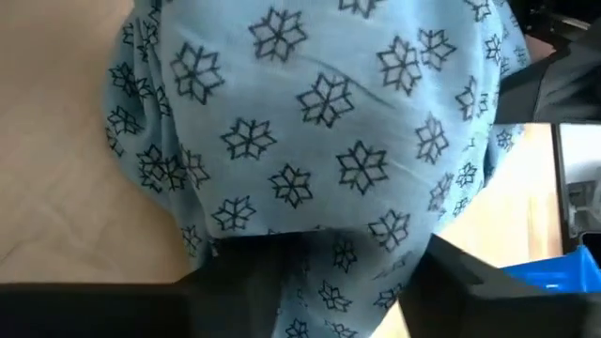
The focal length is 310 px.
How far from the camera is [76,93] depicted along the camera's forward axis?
0.117 m

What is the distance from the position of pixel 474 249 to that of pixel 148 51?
0.262 m

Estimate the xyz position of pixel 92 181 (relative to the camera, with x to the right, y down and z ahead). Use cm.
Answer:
(-8.0, 0.4, 11.5)

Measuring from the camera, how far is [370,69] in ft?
0.208

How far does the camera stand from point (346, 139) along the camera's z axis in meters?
0.067

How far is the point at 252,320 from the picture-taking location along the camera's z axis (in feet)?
0.207

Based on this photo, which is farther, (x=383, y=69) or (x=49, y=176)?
(x=49, y=176)

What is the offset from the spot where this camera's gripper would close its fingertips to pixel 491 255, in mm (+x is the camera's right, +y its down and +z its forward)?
(152, 54, 149)

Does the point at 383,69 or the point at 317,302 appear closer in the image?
the point at 383,69

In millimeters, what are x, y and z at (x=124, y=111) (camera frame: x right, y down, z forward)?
(-63, -21, 106)

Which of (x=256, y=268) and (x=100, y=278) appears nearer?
(x=256, y=268)

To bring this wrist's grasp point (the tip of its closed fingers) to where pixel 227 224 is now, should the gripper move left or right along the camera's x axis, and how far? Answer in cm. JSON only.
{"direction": "left", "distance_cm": 2.9}

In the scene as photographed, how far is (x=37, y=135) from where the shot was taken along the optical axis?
106mm

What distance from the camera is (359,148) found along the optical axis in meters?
0.068

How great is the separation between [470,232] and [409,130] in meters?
0.223

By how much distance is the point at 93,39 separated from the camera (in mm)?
126

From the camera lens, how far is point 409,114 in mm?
65

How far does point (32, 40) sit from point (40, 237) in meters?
0.073

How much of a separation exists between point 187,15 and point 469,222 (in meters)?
0.260

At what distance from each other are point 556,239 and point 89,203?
0.456 metres

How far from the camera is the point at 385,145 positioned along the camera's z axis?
6.7cm

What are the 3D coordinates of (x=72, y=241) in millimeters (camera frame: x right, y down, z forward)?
(-82, 25, 106)

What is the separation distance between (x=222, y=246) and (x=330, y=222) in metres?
0.029

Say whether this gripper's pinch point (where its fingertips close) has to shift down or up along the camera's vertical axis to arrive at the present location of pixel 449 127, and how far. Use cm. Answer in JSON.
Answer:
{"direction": "up", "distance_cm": 2.9}

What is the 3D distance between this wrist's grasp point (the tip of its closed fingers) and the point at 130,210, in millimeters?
80
